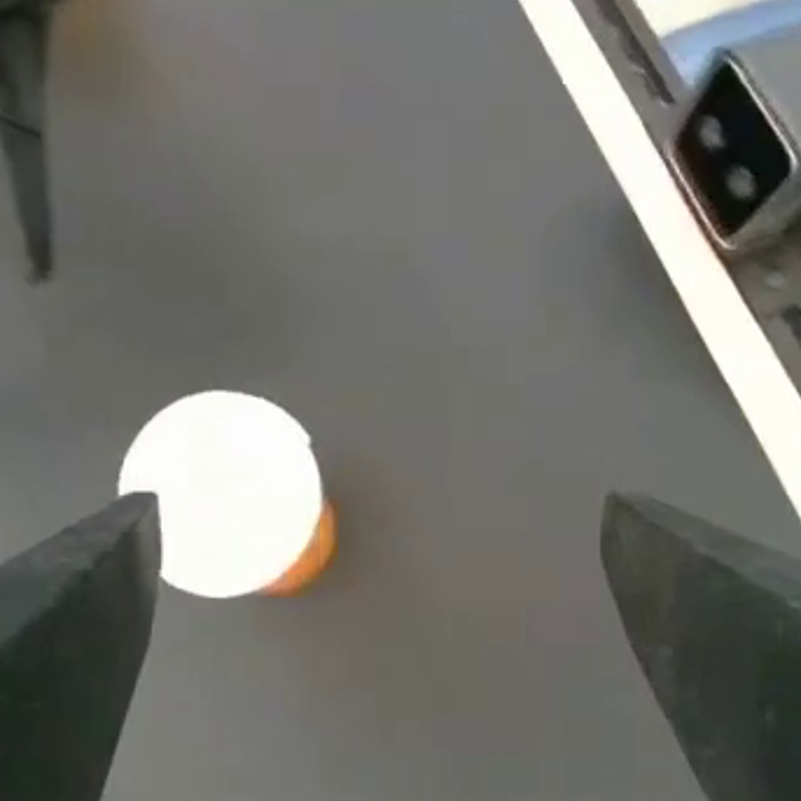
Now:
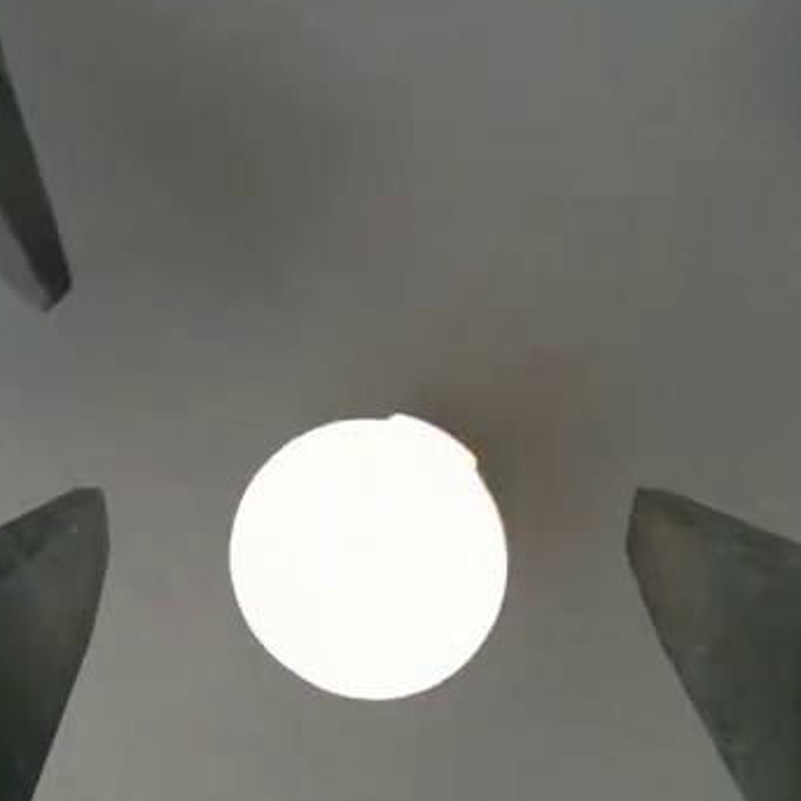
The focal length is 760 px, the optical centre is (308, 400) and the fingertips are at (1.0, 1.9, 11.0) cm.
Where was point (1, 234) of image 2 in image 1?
[11, 222]
